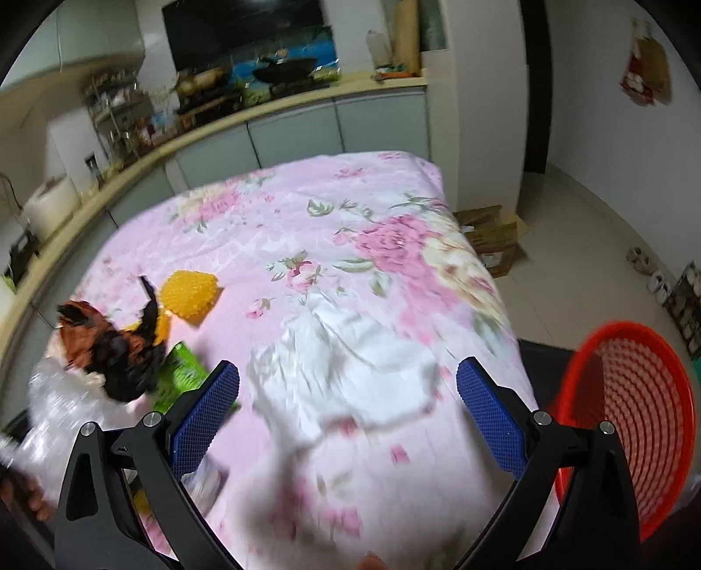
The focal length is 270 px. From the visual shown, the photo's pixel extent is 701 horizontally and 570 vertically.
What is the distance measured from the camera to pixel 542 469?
0.139 feet

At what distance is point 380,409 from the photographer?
0.140 meters

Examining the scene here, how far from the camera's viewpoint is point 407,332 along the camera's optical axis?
171 mm

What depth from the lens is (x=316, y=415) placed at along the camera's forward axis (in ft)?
0.474

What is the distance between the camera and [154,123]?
3.343ft

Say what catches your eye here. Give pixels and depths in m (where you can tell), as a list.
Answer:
- green packet (180, 373): 0.144 m
- brown-black bag (110, 351)
- red mesh basket (631, 421)
- cardboard box (491, 237): 0.916 m

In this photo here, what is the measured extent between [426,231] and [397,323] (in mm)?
110

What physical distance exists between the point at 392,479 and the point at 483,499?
1.99 inches

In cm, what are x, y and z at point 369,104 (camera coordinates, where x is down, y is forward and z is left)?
(-73.1, 89.4, -8.4)

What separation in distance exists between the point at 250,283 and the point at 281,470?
16.5 cm

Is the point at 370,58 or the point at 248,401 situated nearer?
the point at 248,401

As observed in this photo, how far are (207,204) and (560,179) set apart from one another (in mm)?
2466

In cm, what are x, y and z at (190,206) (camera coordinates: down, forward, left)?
(-14.2, 39.8, 27.5)

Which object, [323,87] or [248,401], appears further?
[323,87]

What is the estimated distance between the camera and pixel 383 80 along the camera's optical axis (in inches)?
32.58

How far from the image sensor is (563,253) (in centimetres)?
107.5

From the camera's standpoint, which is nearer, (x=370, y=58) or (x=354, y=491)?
(x=354, y=491)

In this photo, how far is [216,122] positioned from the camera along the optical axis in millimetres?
859
